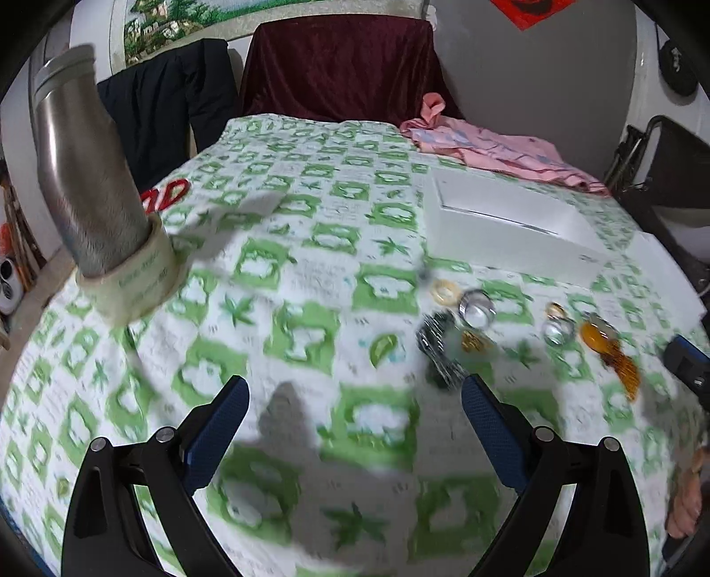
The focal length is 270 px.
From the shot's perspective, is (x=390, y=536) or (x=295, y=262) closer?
(x=390, y=536)

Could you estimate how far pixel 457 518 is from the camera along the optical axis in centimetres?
9.0

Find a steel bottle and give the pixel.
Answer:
(84,169)

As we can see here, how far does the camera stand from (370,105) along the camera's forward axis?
49.4cm

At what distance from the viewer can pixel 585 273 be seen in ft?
0.639

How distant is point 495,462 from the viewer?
0.072 metres

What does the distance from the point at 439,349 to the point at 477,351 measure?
26mm

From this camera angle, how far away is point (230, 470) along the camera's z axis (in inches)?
4.00

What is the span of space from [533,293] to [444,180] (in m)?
0.141

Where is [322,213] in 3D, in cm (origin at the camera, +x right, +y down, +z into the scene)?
(-3.2, -8.3, 24.7)

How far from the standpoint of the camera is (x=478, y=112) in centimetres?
61.4

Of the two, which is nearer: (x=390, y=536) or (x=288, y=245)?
(x=390, y=536)

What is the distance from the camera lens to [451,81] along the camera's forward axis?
56.1cm

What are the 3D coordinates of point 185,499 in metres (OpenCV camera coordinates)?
(-0.039, 0.045, 0.040)

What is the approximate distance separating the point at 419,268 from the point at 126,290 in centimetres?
21.8

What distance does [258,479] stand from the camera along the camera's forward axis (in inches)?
3.98

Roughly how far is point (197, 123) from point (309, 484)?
0.844 meters

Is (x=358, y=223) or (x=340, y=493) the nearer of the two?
(x=340, y=493)

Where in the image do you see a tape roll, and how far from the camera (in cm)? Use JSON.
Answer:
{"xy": [133, 284], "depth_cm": 14.4}
